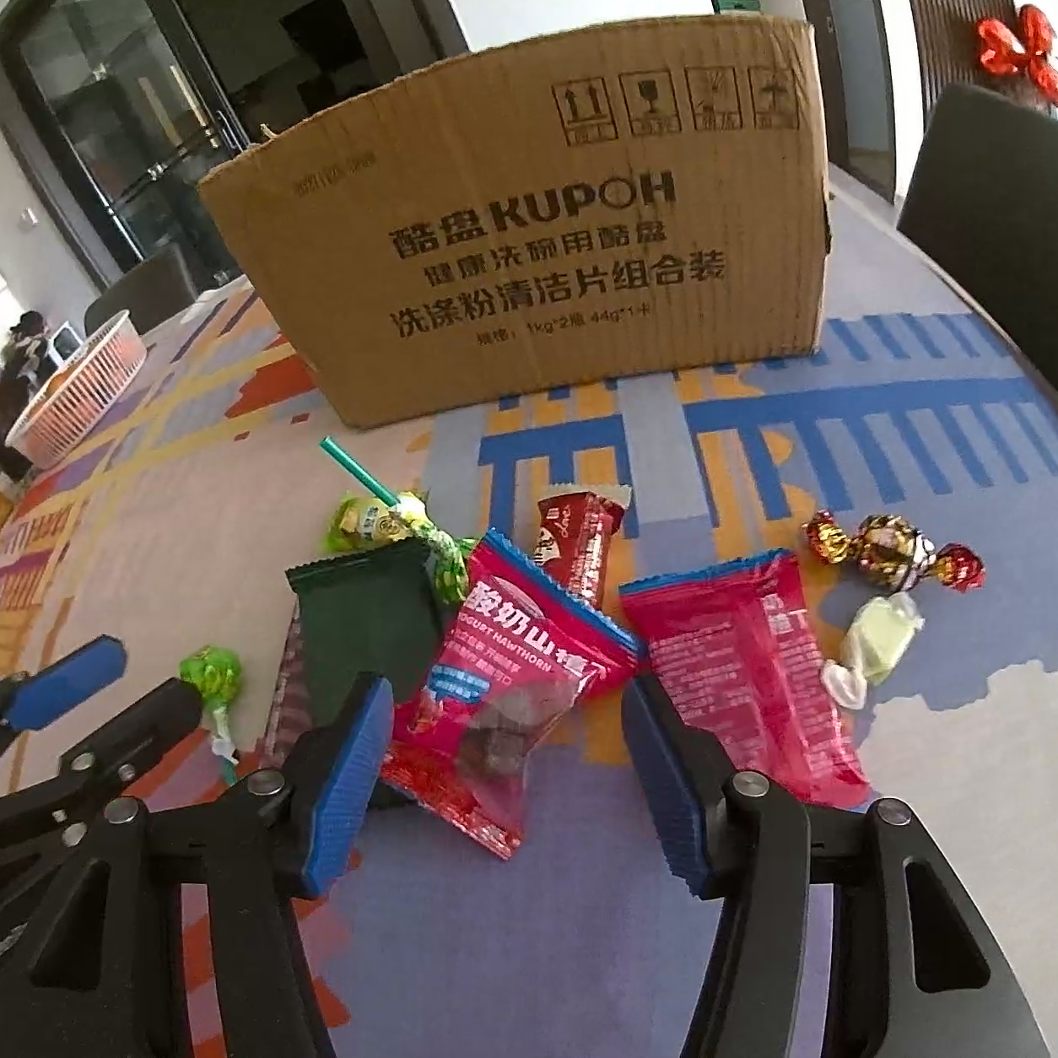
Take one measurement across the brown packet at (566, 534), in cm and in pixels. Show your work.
Actual size ≈ 2.4 cm
Opposite edges: (537, 526), (610, 547)
Apparent size = sqrt((610 - 537)^2 + (547 - 526)^2) = 76 px
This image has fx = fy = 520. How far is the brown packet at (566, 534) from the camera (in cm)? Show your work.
Distance = focal length * actual size / apparent size = 520 * 2.4 / 76 = 16.4 cm
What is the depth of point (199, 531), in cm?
25.7
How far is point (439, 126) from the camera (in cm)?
12.7
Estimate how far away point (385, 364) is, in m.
0.216
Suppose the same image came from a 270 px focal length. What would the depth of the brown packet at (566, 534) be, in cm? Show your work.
Distance = focal length * actual size / apparent size = 270 * 2.4 / 76 = 8.5 cm
